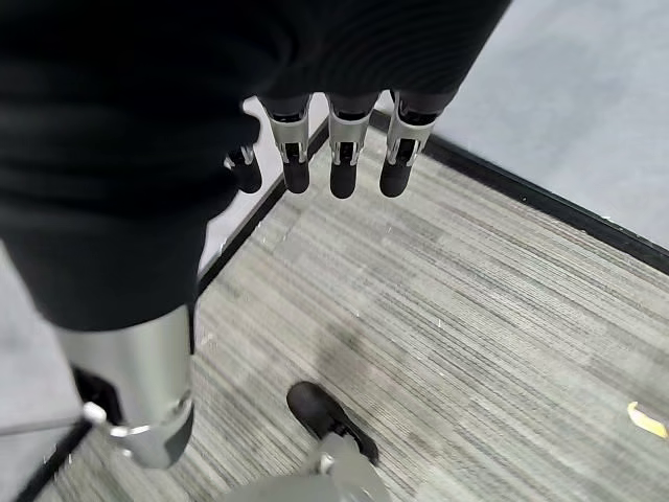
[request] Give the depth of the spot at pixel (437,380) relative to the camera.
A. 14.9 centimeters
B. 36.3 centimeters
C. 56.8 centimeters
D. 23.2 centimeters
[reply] C.
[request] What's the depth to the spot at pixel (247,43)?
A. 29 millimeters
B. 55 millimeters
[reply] B.
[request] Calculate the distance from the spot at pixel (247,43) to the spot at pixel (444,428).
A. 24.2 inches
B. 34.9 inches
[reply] A.
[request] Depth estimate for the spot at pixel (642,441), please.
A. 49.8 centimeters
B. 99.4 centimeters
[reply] A.
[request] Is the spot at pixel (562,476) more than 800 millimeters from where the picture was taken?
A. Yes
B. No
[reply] B.
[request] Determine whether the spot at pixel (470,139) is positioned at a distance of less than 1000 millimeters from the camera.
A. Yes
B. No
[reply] A.
